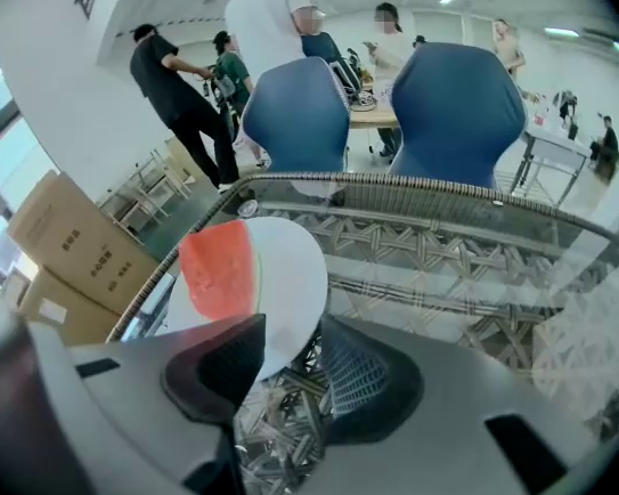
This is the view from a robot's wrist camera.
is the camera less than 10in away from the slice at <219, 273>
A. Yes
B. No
A.
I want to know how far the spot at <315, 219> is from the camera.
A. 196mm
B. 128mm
A.
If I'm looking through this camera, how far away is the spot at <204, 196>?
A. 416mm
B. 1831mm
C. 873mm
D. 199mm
B.
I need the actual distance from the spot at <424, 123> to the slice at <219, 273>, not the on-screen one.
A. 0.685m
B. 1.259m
A.
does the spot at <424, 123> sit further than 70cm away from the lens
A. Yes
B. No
B.
